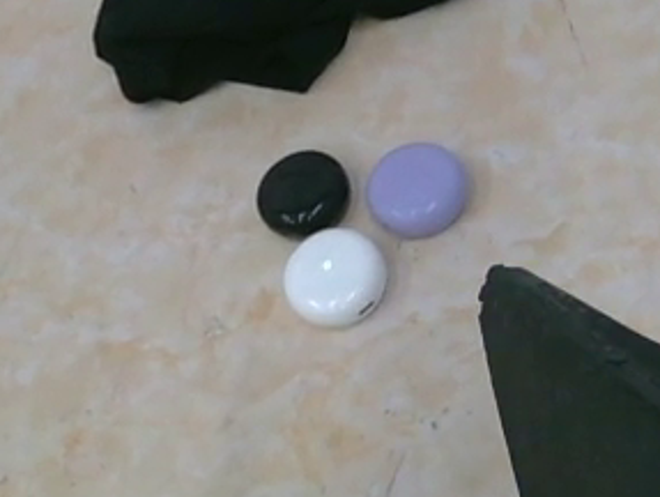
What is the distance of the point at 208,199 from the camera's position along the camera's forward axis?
0.500 m

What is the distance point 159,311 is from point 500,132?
197 millimetres

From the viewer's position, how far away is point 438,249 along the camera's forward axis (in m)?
0.436

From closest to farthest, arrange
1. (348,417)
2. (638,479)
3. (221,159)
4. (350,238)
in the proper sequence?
(638,479) → (348,417) → (350,238) → (221,159)

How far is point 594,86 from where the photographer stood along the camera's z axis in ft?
1.499

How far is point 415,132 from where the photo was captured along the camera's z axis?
18.84 inches

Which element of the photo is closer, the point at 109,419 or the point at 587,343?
the point at 587,343

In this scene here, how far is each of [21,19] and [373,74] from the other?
309 millimetres

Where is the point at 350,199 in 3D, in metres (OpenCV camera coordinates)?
(0.010, -0.026, 0.466)

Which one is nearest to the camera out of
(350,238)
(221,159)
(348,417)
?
(348,417)

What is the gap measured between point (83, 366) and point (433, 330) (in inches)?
7.19

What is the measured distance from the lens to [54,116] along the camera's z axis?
1.914ft

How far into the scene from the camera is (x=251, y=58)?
0.524m

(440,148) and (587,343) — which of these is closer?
(587,343)

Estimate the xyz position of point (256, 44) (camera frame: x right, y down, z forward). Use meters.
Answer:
(-0.043, -0.118, 0.514)

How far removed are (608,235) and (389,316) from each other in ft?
0.339

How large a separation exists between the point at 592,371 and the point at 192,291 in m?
0.376

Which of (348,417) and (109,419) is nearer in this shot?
(348,417)

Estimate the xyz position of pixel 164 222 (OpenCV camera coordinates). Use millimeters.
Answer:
(-93, -15, 501)

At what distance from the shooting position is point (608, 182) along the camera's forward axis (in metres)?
0.426

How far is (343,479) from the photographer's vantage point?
39.1 cm

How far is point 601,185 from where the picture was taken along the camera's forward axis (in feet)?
1.398

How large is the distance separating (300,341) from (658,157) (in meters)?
0.186
